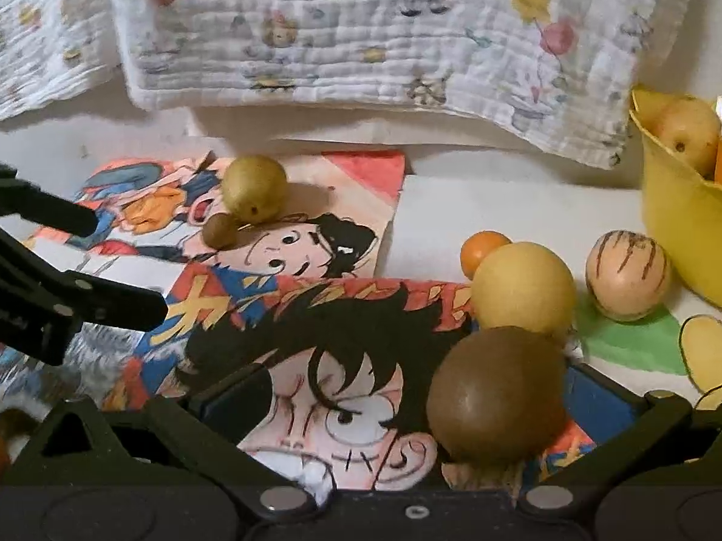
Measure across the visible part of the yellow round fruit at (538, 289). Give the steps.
Physical size ≈ 5.4 cm
Edge pixels: (473, 280), (576, 295)
Size in the image = √((576 - 473)² + (295 - 280)²) = 104 px
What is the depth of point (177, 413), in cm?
7.6
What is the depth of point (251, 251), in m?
0.325
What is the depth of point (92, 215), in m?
0.229
